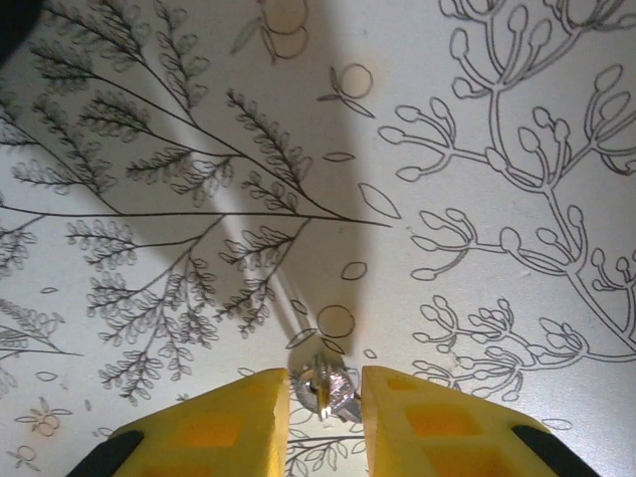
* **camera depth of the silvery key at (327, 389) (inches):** 3.9
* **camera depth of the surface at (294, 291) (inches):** 3.8
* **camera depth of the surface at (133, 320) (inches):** 4.1
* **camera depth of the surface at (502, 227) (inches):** 3.3
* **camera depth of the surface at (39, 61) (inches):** 3.6
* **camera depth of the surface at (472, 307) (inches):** 3.5
